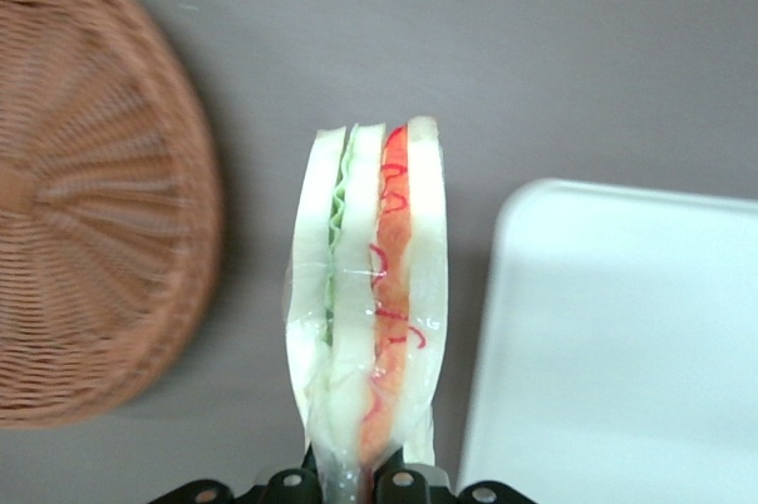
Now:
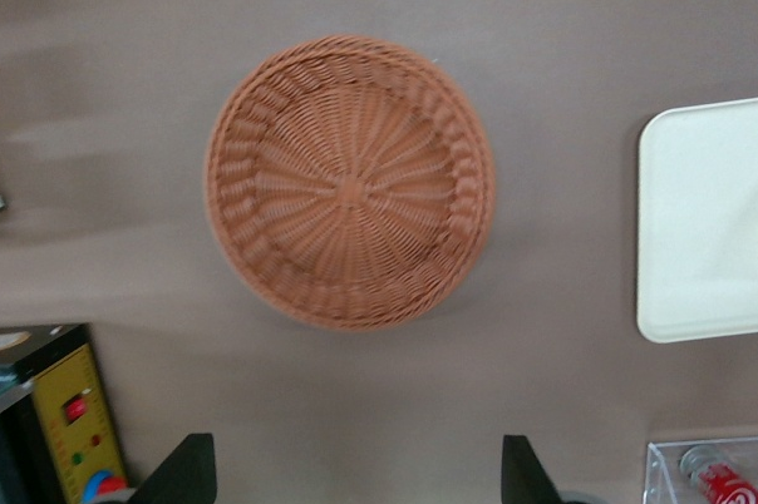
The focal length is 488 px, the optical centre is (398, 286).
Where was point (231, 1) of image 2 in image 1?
out of view
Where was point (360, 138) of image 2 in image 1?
[37, 105]
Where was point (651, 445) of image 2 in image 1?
out of view
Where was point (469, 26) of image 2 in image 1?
out of view
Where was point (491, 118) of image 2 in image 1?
[270, 127]
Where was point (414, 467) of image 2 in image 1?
out of view
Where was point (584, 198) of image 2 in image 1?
hidden
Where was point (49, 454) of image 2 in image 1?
out of view
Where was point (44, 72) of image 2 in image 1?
out of view
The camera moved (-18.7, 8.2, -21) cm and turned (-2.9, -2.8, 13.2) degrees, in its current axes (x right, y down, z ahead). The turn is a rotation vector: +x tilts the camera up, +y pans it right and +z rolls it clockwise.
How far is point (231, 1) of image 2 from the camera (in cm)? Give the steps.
Match in image 1: out of view, so can't triangulate
Depth by eye ≈ 48.8 cm
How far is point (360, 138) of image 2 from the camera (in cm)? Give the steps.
Match in image 1: (37, 105)
Lens distortion: small
With the camera's turn undone = (37, 105) rotated by (2.9, 2.8, -13.2) degrees = (34, 167)
Parallax in x = 34 - 360 = -326 px
Pixels from centre = 34 - 398 = -364 px
Depth = (focal length * move right - pixels from centre * move ahead) / parallax = (488 * (-18.7) - (-364) * (-21)) / (-326) = (-9125.6 - 7644) / (-326) = -16769.6 / (-326) = 51.4 cm
